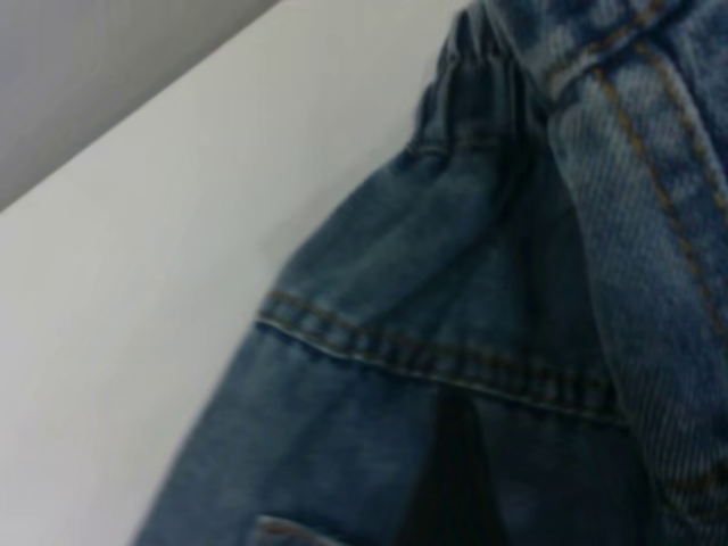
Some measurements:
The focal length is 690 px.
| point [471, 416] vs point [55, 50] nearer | point [471, 416] |
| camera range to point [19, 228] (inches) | 9.1 |
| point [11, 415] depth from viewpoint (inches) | 8.1 |
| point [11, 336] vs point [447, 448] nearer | point [447, 448] |
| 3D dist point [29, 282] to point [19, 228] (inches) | 0.9 |
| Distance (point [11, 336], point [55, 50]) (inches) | 6.3 |
